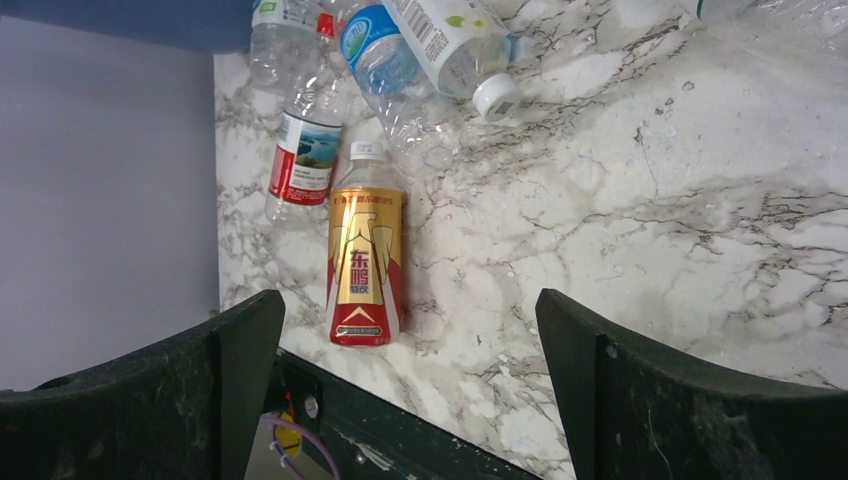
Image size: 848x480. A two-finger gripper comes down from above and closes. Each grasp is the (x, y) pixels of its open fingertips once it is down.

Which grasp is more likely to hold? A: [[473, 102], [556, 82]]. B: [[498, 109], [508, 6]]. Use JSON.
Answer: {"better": "A", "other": "finger_hits_object"}

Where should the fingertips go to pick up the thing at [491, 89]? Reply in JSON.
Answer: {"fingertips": [[509, 153], [514, 51]]}

